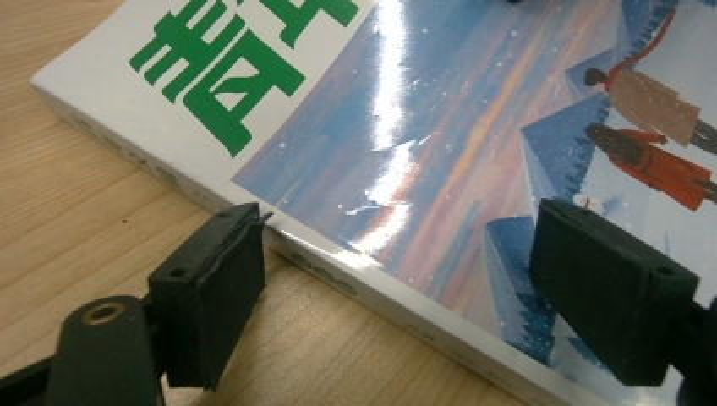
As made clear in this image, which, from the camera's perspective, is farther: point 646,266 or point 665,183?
point 665,183

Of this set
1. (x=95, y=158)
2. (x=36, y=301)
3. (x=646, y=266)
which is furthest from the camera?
(x=95, y=158)

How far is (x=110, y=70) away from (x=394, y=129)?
89mm

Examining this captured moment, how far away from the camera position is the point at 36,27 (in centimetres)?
14.3

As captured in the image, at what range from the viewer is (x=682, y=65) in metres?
0.131

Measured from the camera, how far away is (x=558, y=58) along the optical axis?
13.3 centimetres

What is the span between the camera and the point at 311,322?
10.0 cm

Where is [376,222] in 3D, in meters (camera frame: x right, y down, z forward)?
(0.005, 0.005, 0.094)

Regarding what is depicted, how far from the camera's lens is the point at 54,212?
10.6cm

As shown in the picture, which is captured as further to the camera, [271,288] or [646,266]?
[271,288]

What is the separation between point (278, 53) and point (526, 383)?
0.117m

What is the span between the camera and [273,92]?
112mm

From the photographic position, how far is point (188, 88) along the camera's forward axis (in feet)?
0.362

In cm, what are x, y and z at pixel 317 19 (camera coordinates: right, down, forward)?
(-1.4, -6.4, 12.8)

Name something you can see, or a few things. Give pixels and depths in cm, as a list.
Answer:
- cover (438, 144): 10.7 cm

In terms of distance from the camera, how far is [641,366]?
0.204ft

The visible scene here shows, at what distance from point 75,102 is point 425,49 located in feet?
0.363
